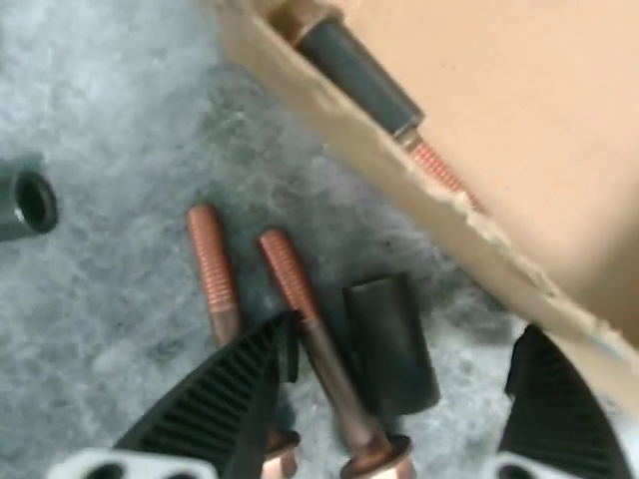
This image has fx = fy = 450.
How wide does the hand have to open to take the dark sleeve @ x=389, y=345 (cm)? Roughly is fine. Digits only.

2

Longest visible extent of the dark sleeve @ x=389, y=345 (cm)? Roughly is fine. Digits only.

4

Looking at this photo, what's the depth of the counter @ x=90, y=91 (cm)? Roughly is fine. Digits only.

13

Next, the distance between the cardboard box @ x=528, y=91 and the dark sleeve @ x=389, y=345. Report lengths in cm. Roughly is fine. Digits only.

9

